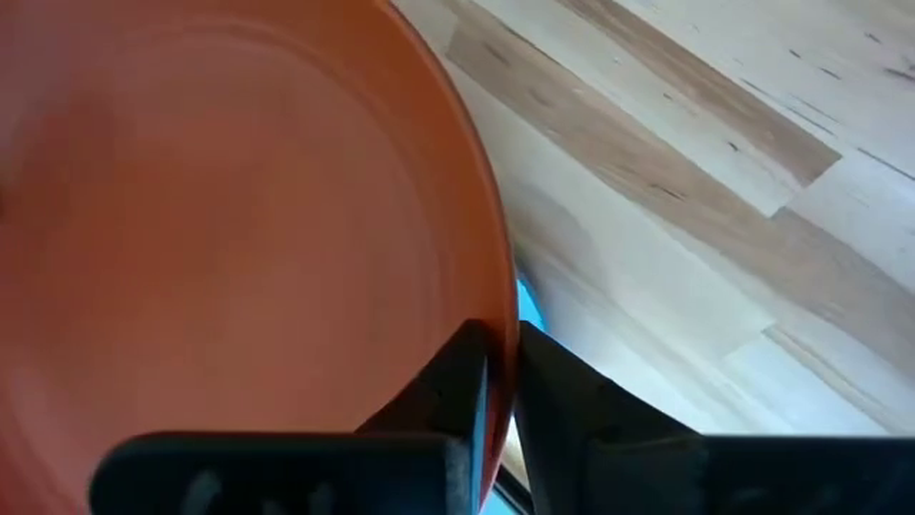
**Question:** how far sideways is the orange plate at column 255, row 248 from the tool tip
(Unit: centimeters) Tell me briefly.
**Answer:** Just about 6.7 cm to the left.

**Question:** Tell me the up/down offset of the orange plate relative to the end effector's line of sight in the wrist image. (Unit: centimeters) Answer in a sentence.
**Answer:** Nudge it 1.5 cm up.

